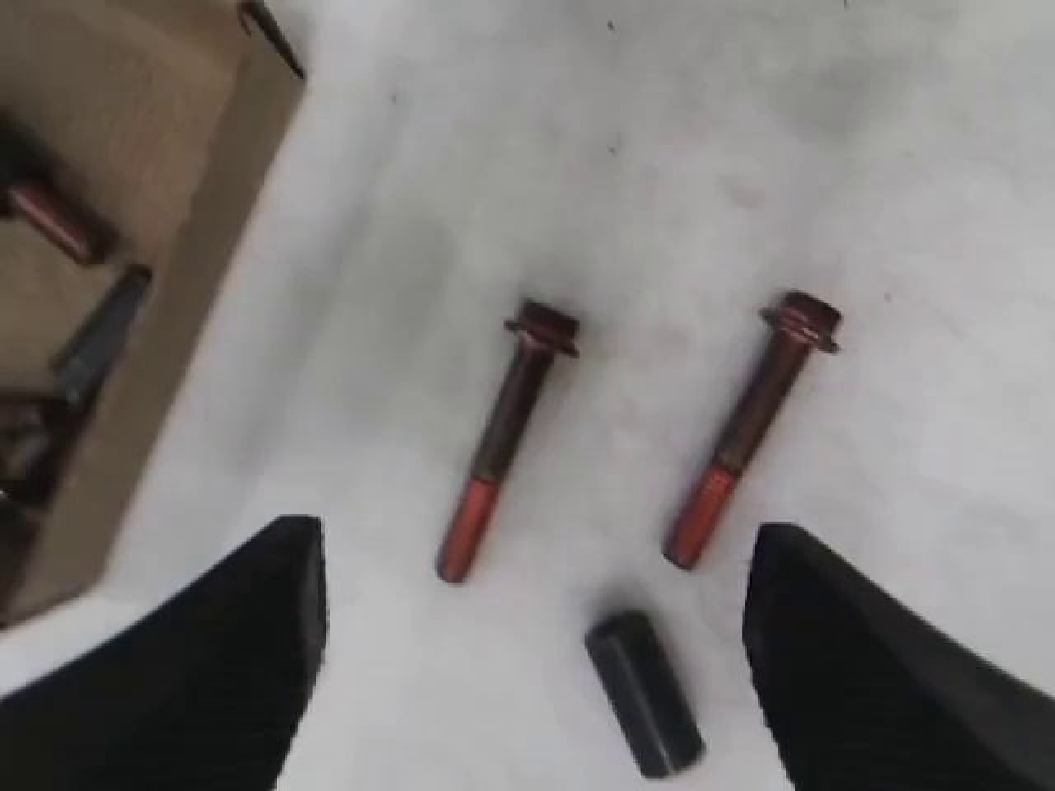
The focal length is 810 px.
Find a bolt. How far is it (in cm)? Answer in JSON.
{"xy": [503, 444], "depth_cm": 20.9}
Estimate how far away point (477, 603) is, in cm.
21.6
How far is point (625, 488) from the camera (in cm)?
21.5
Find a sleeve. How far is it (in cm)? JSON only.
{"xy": [643, 692], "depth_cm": 19.8}
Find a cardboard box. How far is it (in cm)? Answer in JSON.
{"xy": [175, 305], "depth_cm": 19.8}
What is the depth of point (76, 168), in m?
0.22
